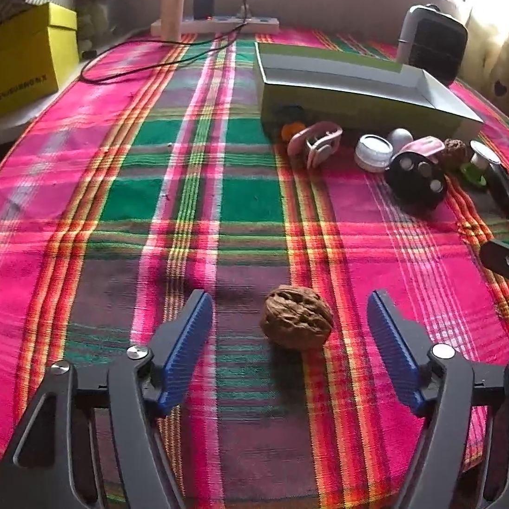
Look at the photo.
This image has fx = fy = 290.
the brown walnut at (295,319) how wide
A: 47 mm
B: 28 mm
B
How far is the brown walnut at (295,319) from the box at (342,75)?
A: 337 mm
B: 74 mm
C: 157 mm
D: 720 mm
A
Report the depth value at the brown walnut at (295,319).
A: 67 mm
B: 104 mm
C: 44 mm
B
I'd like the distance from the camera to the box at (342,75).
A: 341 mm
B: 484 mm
A
